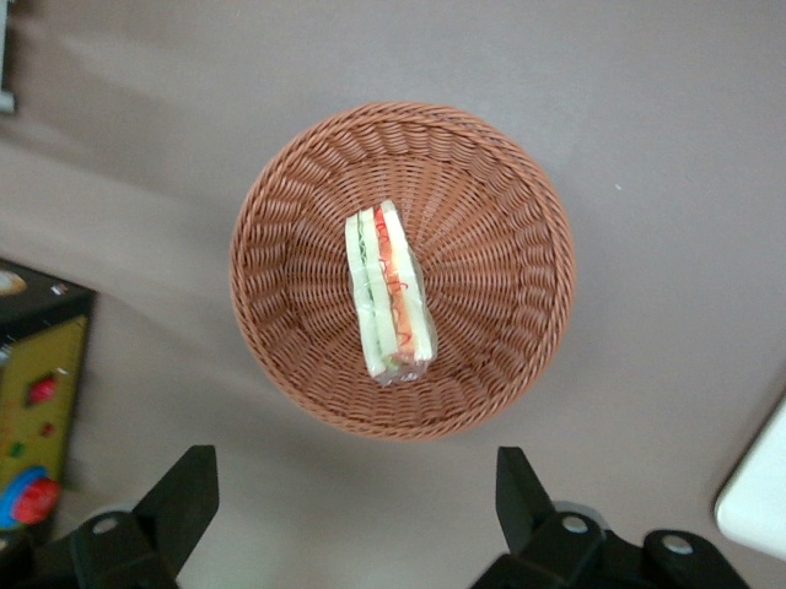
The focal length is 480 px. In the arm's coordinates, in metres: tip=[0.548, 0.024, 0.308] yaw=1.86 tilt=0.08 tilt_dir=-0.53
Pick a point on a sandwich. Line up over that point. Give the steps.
Sandwich: pixel (391, 295)
Spot straight below the gripper: (394, 311)
Offset right in the picture ~ -0.003 m
Offset up in the picture ~ 0.010 m
Picture right, in the arm's axes = (cos(yaw), sin(yaw)) = (cos(1.86), sin(1.86)) = (-0.285, 0.958)
Picture up, in the arm's axes = (-sin(yaw), cos(yaw)) = (-0.958, -0.285)
Move = offset right * picture right + offset up * picture up = -0.003 * (-0.285, 0.958) + 0.010 * (-0.958, -0.285) = (-0.009, -0.006) m
Goal = tip + move = (0.548, 0.024) + (-0.009, -0.006) = (0.539, 0.018) m
Length of the move = sqrt((-0.009)**2 + (-0.006)**2) = 0.011 m
Lined up before moving (within 0.02 m)? 0.011 < 0.02, so yes
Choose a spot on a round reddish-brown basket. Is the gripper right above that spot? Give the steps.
Round reddish-brown basket: pixel (283, 221)
Spot straight below the gripper: (394, 311)
Offset right in the picture ~ -0.106 m
Offset up in the picture ~ 0.063 m
Picture right, in the arm's axes = (cos(yaw), sin(yaw)) = (cos(1.86), sin(1.86)) = (-0.285, 0.958)
Picture up, in the arm's axes = (-sin(yaw), cos(yaw)) = (-0.958, -0.285)
Move = offset right * picture right + offset up * picture up = -0.106 * (-0.285, 0.958) + 0.063 * (-0.958, -0.285) = (-0.030, -0.120) m
Goal = tip + move = (0.548, 0.024) + (-0.030, -0.120) = (0.518, -0.096) m
Length of the move = sqrt((-0.030)**2 + (-0.120)**2) = 0.124 m
Lined up (within 0.02 m)? 0.124 >= 0.02, so no
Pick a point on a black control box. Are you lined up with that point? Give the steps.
Black control box: pixel (38, 405)
Spot straight below the gripper: (394, 311)
Offset right in the picture ~ -0.336 m
Offset up in the picture ~ -0.101 m
Picture right, in the arm's axes = (cos(yaw), sin(yaw)) = (cos(1.86), sin(1.86)) = (-0.285, 0.958)
Picture up, in the arm's axes = (-sin(yaw), cos(yaw)) = (-0.958, -0.285)
Move = offset right * picture right + offset up * picture up = -0.336 * (-0.285, 0.958) + (-0.101) * (-0.958, -0.285) = (0.193, -0.293) m
Goal = tip + move = (0.548, 0.024) + (0.193, -0.293) = (0.741, -0.269) m
Length of the move = sqrt(0.193**2 + (-0.293)**2) = 0.351 m
Lined up (within 0.02 m)? 0.351 >= 0.02, so no
